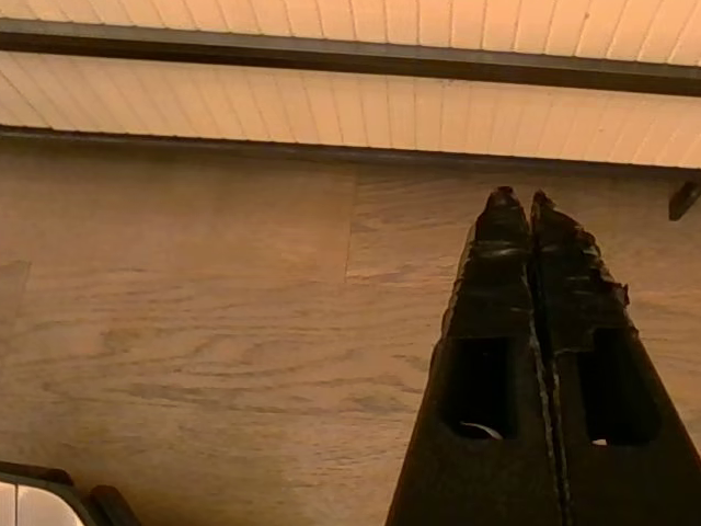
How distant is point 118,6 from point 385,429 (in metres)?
0.41

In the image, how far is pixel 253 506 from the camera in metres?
0.65

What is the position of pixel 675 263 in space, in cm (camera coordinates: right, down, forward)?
(32.7, 0.0, 67.3)

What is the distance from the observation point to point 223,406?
69.1 centimetres

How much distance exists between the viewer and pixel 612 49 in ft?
1.47

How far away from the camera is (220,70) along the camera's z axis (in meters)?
0.52

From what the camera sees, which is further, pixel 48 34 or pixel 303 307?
pixel 303 307

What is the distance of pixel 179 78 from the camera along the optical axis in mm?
534

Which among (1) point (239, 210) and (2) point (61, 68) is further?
(1) point (239, 210)

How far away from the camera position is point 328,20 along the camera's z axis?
459 millimetres

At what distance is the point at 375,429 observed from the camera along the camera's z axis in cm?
66.4

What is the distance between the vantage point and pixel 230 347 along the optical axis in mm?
714

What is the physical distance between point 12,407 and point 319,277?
11.97 inches

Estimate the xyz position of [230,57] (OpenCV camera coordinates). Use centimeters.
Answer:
(-7.7, -13.6, 48.2)

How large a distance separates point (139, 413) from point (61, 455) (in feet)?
0.24

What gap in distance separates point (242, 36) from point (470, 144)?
0.22 metres

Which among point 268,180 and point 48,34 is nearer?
point 48,34

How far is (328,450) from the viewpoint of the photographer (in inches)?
26.10

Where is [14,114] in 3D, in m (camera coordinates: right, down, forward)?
(-0.264, -0.119, 0.610)

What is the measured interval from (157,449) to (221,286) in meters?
0.17

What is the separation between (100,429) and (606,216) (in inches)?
20.90
